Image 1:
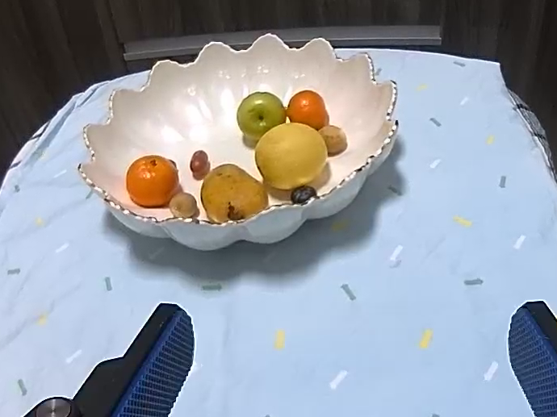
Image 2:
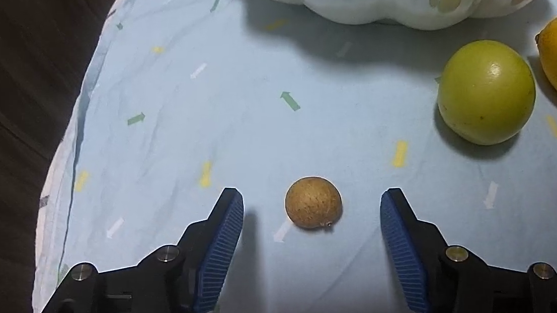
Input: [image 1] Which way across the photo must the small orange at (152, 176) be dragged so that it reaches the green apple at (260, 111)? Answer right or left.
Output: Right.
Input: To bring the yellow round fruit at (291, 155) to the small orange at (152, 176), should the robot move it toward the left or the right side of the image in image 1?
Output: Left.
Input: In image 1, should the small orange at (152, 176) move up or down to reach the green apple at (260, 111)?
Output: Up.
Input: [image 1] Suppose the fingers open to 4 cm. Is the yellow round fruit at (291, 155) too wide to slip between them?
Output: Yep.
